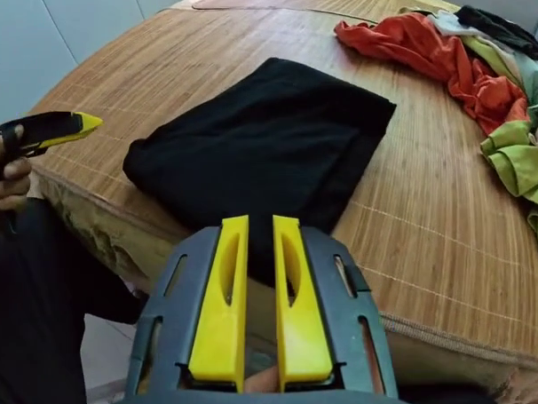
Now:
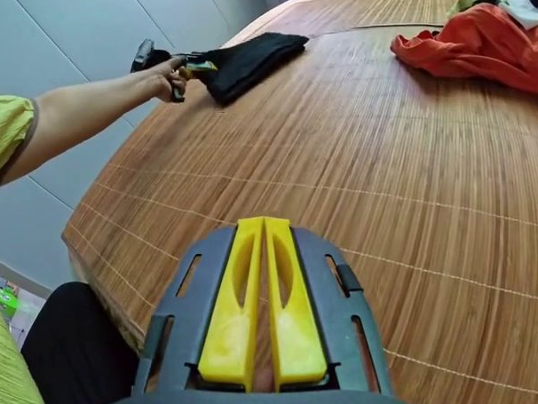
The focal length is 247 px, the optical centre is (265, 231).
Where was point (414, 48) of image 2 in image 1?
[350, 31]
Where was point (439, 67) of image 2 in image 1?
[366, 48]
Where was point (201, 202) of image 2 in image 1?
[164, 108]
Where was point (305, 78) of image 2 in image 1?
[259, 37]
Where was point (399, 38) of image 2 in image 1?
[342, 23]
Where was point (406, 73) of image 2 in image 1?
[340, 48]
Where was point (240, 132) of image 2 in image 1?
[200, 65]
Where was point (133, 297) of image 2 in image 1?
[93, 178]
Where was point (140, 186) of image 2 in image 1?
[98, 99]
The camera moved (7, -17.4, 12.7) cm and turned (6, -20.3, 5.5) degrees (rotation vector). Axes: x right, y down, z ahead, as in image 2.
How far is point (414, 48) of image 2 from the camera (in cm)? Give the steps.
Match in image 1: (350, 31)
Lens distortion: too large to triangulate
Estimated depth ≈ 40.0 cm
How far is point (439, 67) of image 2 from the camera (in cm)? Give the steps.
Match in image 1: (366, 48)
Lens distortion: too large to triangulate
Estimated depth ≈ 39.3 cm
